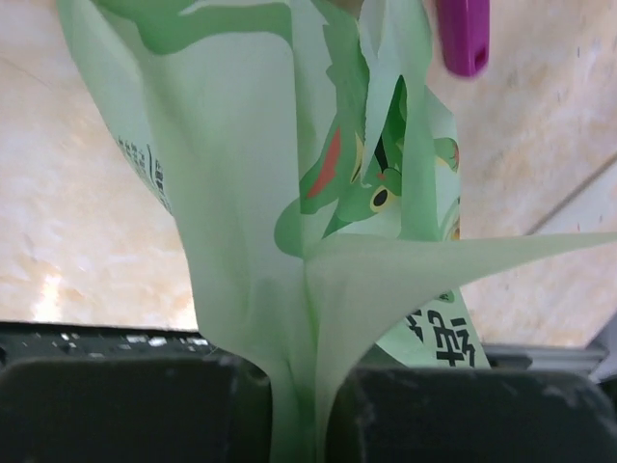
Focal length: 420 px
<question>Is the point at (491, 293) nearer the camera than the point at (472, 185) is? True or false?</question>
<answer>False</answer>
<question>Which of the two, the point at (100, 183) or the point at (384, 222), is further from the camera?</question>
<answer>The point at (100, 183)</answer>
<question>Give me the range from the camera to the point at (533, 30). (Unit: centimetres)</question>
<answer>29.8 centimeters</answer>
<question>Is it more than 10 centimeters from the camera to the point at (105, 325)? True or false?</question>
<answer>True</answer>
<question>How far away from the viewer does the point at (56, 328) sit, in centimetres?</question>
<answer>28.3 centimeters</answer>
